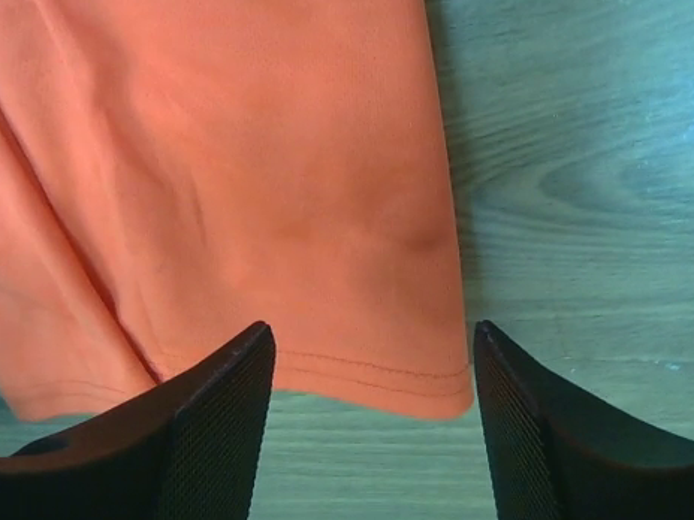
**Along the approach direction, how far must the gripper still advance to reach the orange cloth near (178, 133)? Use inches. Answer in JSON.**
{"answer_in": 2.7}

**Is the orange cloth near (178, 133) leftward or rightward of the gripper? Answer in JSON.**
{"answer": "left"}

